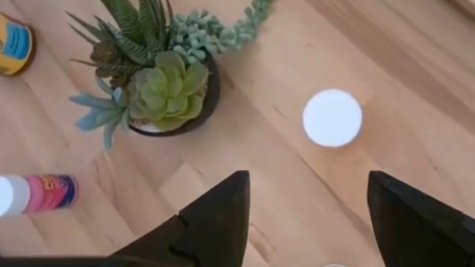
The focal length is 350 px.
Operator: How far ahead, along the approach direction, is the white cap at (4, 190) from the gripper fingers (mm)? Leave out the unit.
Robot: 174
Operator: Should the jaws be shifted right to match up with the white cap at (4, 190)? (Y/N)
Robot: N
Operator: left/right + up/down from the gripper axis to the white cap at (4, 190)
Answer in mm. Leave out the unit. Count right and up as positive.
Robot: -263, -110
